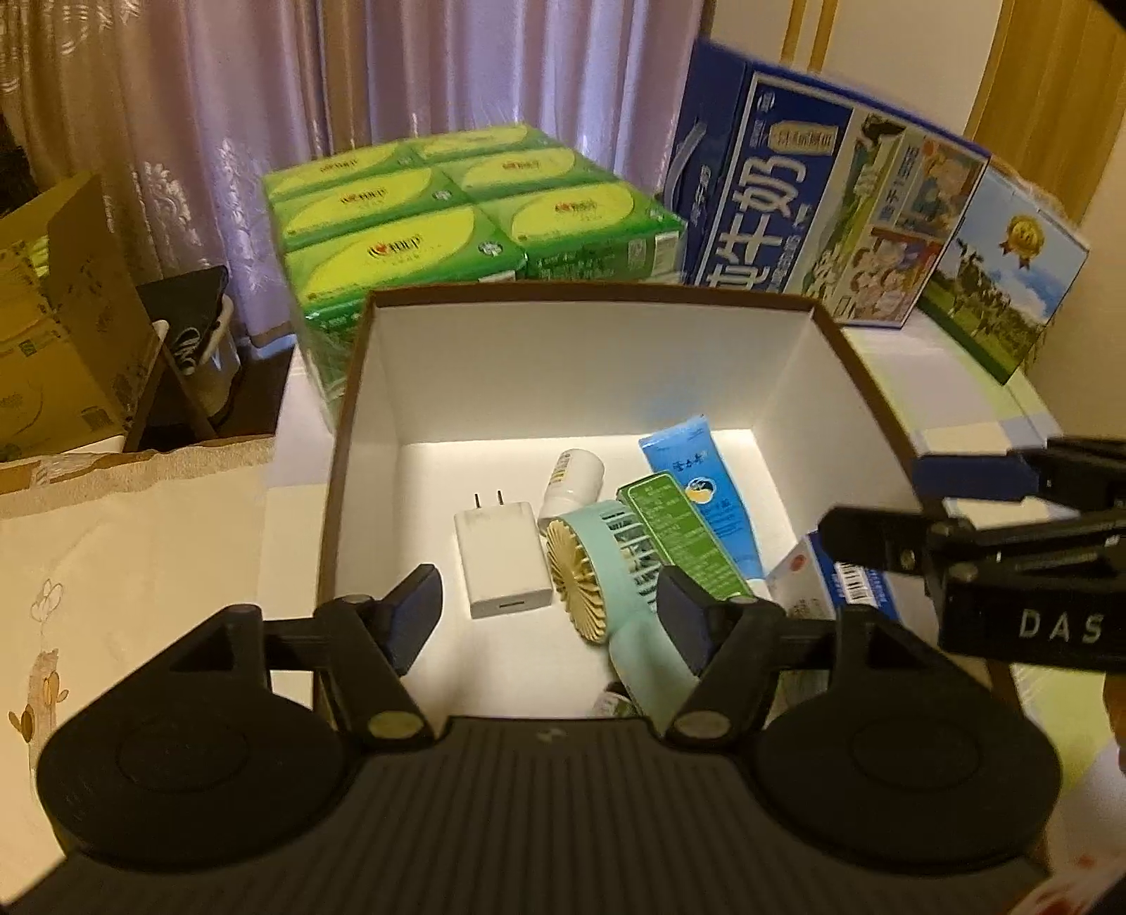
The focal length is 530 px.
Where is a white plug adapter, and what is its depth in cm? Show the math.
Pixel: (498, 538)
Edge pixels: (493, 505), (513, 611)
Size in the image = sqrt((513 - 493)^2 + (611 - 505)^2) = 108 px
Physical size: about 5.4 cm
Depth = focal length * physical size / size in the image = 530 * 5.4 / 108 = 26.5 cm
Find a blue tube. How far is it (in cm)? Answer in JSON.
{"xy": [682, 449], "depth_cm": 32.5}
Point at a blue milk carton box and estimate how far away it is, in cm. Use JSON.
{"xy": [803, 186], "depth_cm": 31.9}
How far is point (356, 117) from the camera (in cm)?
94.2
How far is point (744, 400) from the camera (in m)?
0.323
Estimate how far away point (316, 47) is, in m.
0.816
